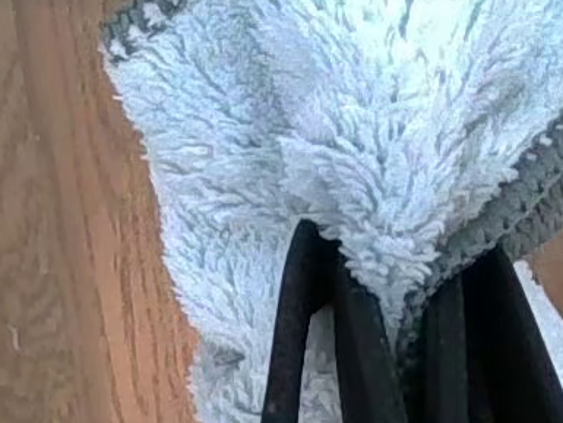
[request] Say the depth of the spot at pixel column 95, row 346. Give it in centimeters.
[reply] Roughly 52.7 cm.
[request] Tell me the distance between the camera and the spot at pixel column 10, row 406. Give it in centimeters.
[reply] Looks like 54.0 cm.
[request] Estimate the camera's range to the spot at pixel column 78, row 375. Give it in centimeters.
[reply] 53.3 cm, roughly.
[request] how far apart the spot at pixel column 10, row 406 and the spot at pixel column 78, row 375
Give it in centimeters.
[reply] Somewhere around 4.4 cm.
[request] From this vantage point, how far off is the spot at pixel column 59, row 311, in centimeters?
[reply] It's about 51.9 cm away.
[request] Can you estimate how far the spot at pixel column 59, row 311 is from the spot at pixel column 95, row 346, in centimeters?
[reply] Best guess: 2.8 cm.
